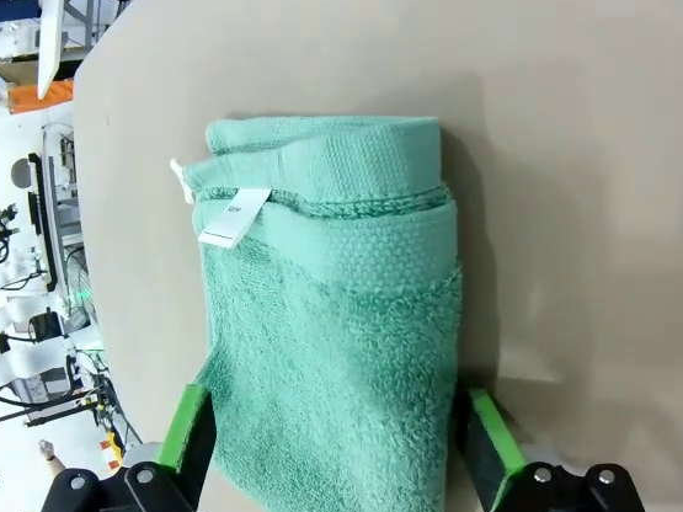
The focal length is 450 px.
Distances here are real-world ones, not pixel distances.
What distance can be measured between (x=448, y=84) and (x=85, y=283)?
5.902ft

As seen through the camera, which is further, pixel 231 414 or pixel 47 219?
pixel 47 219

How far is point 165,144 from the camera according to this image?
306 millimetres

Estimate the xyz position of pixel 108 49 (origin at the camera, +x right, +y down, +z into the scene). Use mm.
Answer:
(-256, -228, 409)

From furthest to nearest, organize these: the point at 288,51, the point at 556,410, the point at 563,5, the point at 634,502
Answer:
the point at 288,51 > the point at 556,410 > the point at 563,5 > the point at 634,502

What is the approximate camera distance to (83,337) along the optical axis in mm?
1445

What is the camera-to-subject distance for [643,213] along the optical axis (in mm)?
92

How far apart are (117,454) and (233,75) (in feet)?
6.062

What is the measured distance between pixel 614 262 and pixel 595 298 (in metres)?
0.011

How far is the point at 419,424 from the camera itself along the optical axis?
4.60 inches

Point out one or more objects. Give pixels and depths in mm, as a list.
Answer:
- white label (231, 219): 181 mm
- green towel (329, 329): 131 mm

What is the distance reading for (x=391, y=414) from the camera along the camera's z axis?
0.118 metres

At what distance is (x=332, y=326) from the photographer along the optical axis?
0.128 meters

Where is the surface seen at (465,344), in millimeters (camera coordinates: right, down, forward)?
(41, 29, 142)

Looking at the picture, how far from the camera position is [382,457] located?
0.403 feet

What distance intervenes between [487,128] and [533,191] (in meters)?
0.023

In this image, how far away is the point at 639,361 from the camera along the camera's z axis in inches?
3.85
